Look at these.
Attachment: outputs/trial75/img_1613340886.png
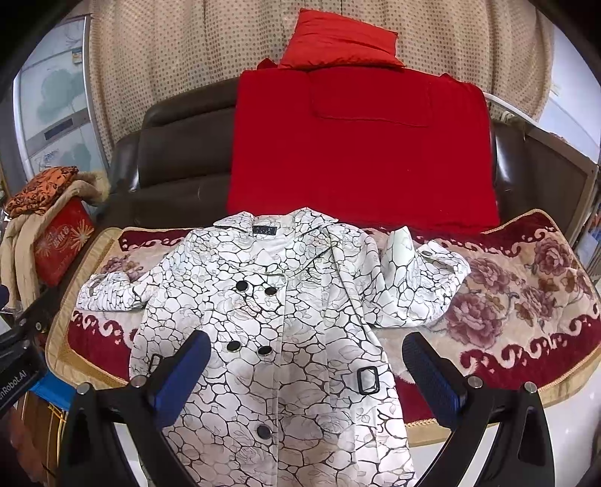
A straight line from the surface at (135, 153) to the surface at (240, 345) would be 0.966 m long.
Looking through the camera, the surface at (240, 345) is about 0.344 m away.
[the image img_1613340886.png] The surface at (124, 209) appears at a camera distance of 0.695 m.
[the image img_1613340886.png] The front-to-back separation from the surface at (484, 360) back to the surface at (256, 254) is 0.215 m.
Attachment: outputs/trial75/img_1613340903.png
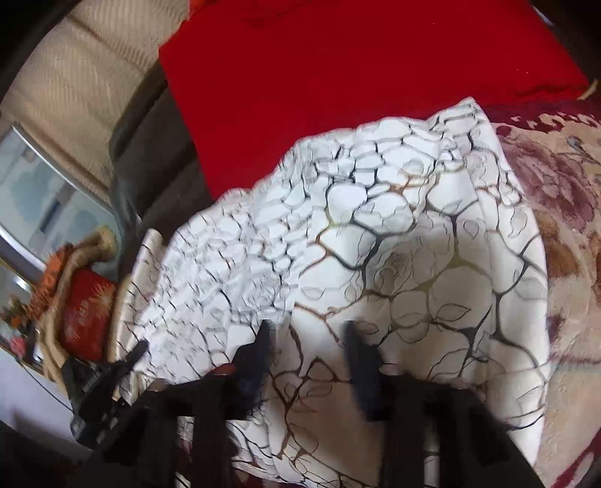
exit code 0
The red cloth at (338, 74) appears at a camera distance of 0.280 m.
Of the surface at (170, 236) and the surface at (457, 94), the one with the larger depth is the surface at (170, 236).
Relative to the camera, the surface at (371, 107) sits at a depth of 0.290 m.
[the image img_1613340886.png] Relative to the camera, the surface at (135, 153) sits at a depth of 0.727 m.
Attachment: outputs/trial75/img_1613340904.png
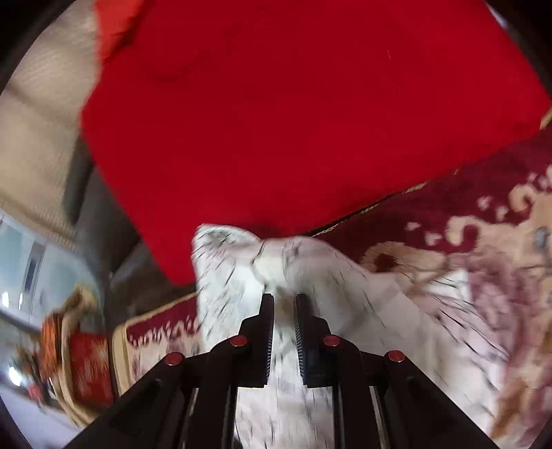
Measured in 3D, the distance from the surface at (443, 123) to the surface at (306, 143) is 0.189 m.
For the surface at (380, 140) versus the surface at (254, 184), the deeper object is the surface at (254, 184).
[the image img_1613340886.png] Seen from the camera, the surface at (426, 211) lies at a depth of 0.583 m.
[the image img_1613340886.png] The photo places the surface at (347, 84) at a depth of 0.547 m.
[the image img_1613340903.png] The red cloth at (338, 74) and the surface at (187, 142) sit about 0.373 m from each other.
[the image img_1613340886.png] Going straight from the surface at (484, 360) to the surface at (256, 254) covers 0.499 m.
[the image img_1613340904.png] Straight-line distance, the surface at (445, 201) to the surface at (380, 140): 0.107 m.
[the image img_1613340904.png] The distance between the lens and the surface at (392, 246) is 0.192 m.
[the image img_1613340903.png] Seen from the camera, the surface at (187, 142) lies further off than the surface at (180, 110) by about 0.060 m.
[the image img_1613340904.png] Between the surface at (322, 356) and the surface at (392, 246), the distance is 0.158 m.
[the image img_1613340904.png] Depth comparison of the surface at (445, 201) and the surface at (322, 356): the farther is the surface at (445, 201).
